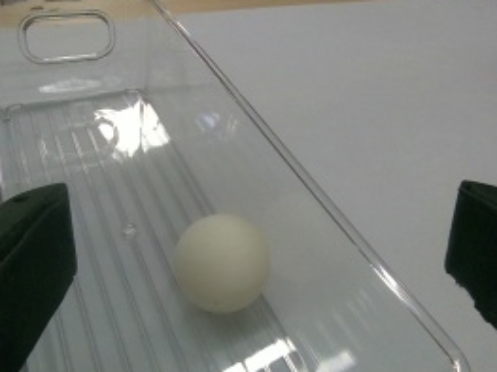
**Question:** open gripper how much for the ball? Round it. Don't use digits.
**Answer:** Four centimetres

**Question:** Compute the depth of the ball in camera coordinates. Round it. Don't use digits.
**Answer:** Sixteen centimetres

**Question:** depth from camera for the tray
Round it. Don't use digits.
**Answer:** Twenty-nine centimetres

